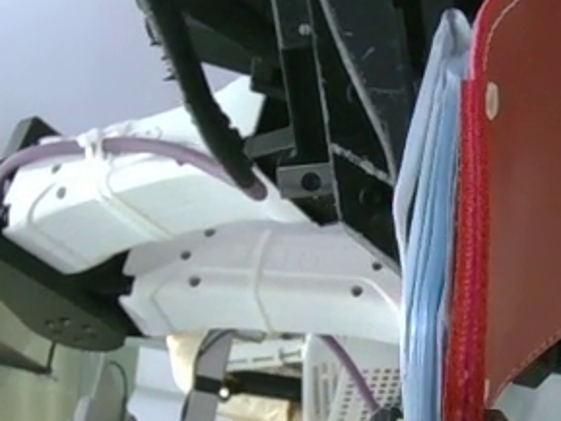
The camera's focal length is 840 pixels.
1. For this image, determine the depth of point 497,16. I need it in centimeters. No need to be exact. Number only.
14
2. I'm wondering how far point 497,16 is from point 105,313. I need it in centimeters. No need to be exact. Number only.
43
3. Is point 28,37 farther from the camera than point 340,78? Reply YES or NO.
YES
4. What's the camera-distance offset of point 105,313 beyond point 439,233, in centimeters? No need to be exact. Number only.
43
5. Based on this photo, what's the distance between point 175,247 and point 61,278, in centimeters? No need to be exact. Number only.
7
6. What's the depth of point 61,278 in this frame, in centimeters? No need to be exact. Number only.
52
